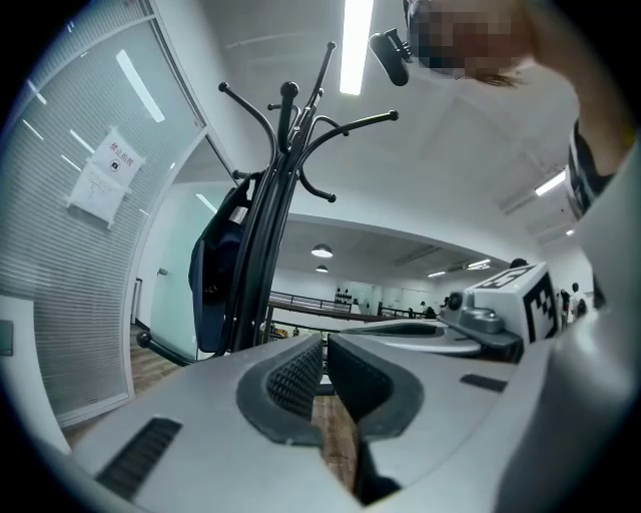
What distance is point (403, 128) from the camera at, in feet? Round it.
roughly 6 feet
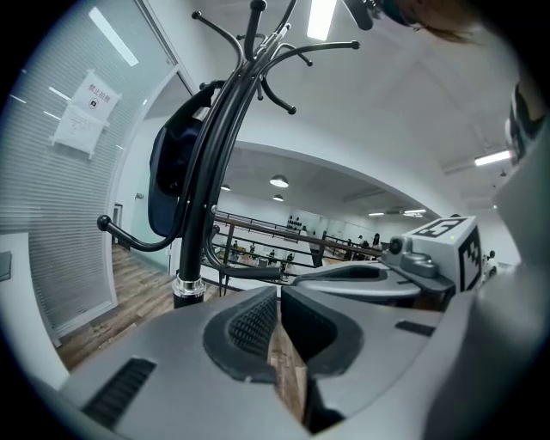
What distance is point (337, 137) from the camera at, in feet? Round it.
roughly 6 feet
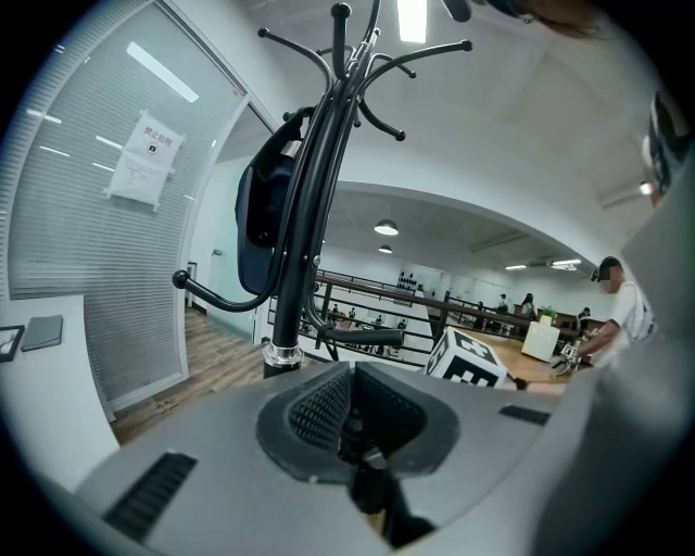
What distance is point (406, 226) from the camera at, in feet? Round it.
roughly 11 feet
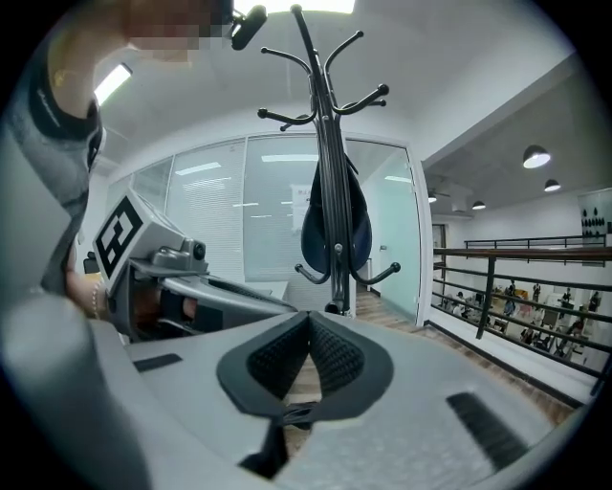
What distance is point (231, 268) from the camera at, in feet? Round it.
roughly 4 feet
